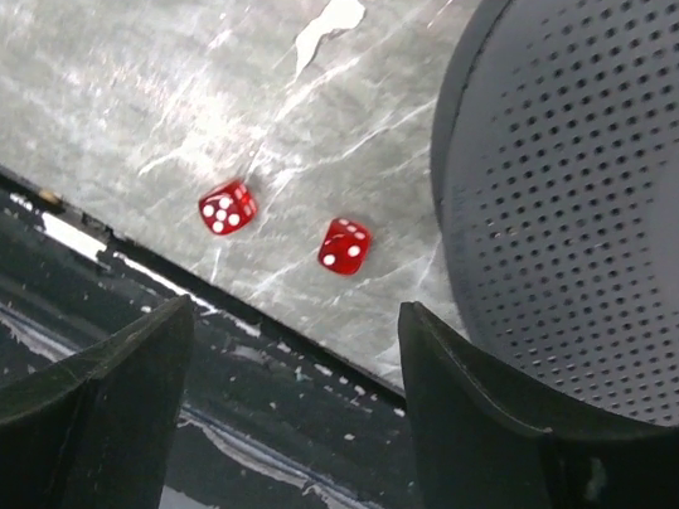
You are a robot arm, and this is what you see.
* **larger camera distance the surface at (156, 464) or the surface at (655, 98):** The surface at (655, 98)
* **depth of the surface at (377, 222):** 23.0 cm
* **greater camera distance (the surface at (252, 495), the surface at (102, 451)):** The surface at (252, 495)
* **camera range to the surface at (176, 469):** 29.3 cm
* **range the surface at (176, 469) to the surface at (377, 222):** 17.7 cm
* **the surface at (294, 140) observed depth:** 21.9 cm
